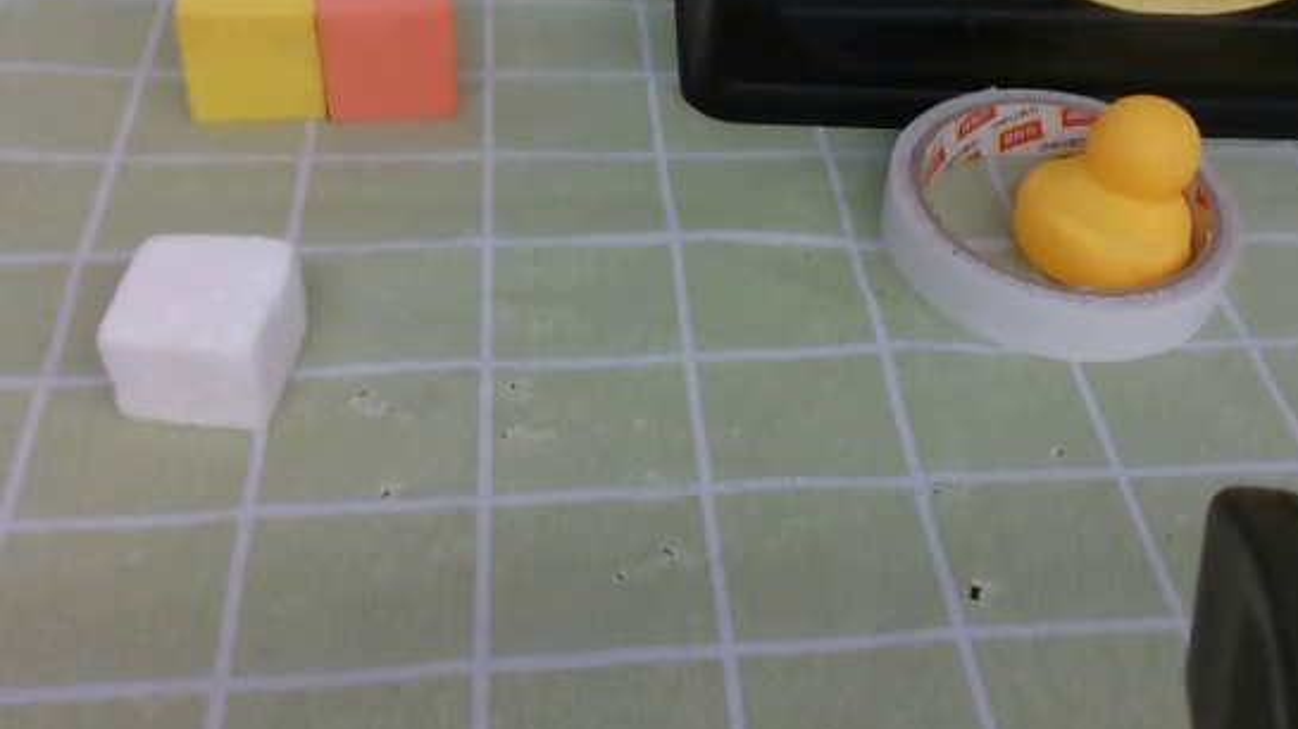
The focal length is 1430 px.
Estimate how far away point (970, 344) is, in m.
0.38
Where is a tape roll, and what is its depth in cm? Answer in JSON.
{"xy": [972, 294], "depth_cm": 37.3}
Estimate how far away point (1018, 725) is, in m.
0.29
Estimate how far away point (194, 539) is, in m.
0.31
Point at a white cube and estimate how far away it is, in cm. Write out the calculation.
Location: (203, 329)
Edges: (102, 321), (304, 338)
Apparent span = √((304 - 102)² + (338 - 321)²) = 203 px
Actual span ≈ 4.5 cm
Depth = focal length · actual span / apparent span = 1430 · 4.5 / 203 = 31.7 cm
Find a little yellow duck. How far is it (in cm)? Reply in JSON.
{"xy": [1108, 198], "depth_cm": 38.5}
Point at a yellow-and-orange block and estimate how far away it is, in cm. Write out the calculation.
Location: (317, 32)
Edges: (180, 34), (456, 31)
Apparent span = √((456 - 180)² + (34 - 31)²) = 276 px
Actual span ≈ 7.4 cm
Depth = focal length · actual span / apparent span = 1430 · 7.4 / 276 = 38.3 cm
